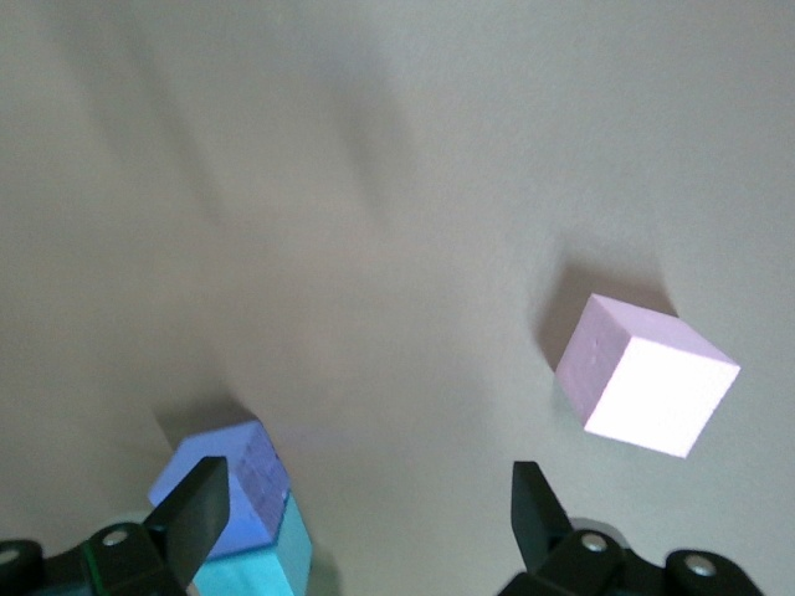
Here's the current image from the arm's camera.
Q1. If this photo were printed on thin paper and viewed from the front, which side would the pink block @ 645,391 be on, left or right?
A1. right

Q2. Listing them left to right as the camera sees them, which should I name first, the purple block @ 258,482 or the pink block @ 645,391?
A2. the purple block

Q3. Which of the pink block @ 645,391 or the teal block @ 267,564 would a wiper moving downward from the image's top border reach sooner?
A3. the pink block

